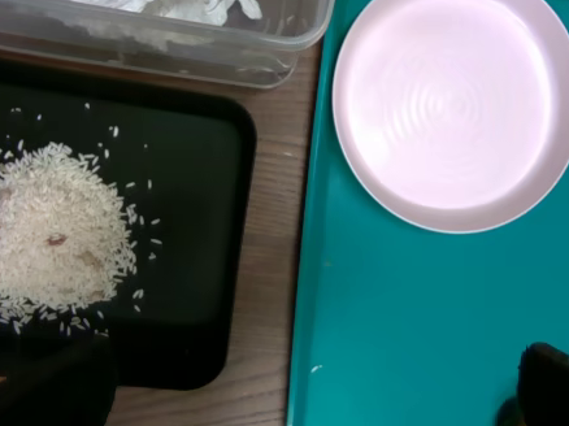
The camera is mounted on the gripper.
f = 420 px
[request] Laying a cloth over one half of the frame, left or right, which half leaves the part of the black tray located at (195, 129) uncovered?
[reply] Right
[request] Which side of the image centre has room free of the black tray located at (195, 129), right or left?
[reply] Right
